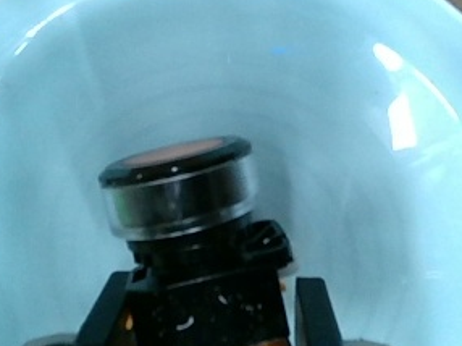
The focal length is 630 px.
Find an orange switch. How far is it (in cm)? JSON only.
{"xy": [188, 228], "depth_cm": 14.0}
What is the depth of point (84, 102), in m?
0.168
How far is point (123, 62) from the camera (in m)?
0.165
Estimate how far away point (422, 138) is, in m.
0.163
